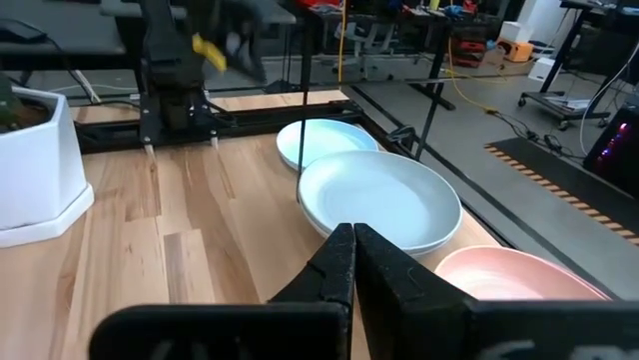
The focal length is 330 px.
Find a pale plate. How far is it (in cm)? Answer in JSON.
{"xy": [371, 188], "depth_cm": 43.8}
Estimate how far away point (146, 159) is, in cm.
52.4
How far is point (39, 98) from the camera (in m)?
0.377
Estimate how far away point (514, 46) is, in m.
4.310
